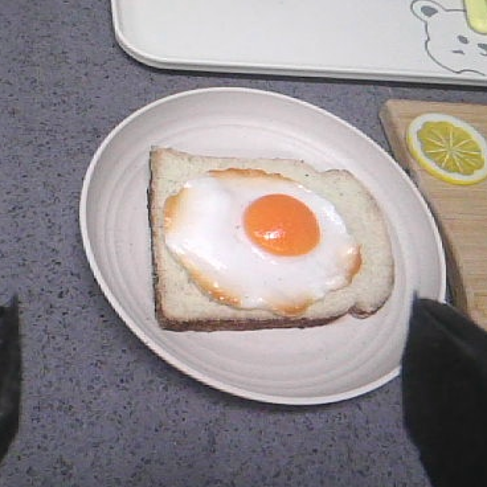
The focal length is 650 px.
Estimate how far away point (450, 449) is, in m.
0.093
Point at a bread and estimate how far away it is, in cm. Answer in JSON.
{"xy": [184, 307], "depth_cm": 31.1}
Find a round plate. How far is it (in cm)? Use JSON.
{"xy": [339, 360], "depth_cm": 32.8}
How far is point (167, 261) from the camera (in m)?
0.325
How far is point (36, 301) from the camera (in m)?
0.316
